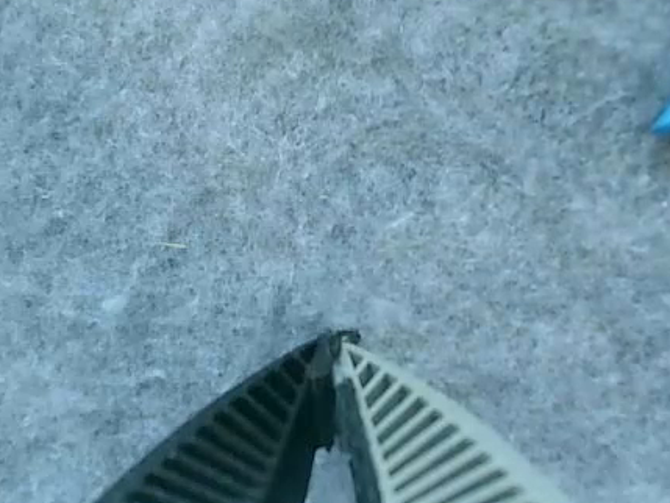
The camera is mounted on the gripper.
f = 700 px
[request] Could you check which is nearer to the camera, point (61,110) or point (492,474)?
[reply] point (492,474)
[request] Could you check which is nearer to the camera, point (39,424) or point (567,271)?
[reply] point (567,271)
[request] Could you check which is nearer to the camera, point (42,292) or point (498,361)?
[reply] point (498,361)
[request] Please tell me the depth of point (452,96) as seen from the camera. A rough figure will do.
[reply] about 5 in
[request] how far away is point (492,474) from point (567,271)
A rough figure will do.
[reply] about 2 in
